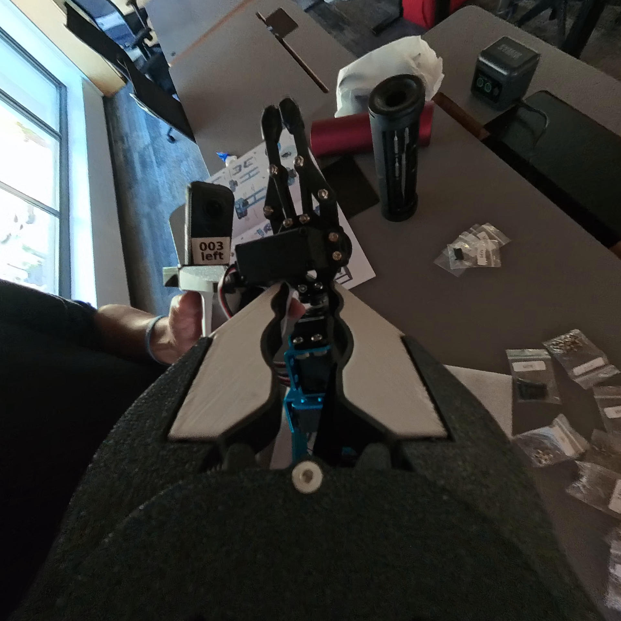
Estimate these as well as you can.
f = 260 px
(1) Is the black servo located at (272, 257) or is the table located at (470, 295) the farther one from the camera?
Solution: The table is further away.
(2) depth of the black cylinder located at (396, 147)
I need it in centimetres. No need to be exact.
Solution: About 30 centimetres.
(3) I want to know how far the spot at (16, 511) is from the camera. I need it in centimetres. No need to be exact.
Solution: 19 centimetres from the camera.
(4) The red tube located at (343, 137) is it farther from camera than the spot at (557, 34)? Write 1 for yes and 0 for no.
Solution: 0
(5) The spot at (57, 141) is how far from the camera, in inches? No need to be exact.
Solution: It's about 107 inches away.
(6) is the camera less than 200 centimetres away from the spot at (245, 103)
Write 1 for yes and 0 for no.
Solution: 1
